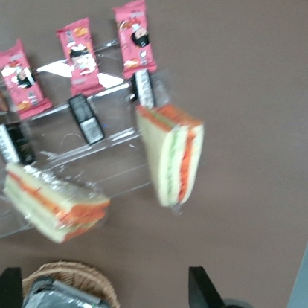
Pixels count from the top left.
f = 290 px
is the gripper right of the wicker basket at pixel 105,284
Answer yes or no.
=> Yes
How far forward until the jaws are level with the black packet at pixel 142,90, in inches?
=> 10.8 in
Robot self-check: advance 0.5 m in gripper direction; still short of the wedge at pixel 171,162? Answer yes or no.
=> No
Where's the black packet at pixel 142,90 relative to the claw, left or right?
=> Right
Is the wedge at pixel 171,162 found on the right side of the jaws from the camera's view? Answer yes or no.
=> Yes
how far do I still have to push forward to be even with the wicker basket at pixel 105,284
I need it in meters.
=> 0.382 m
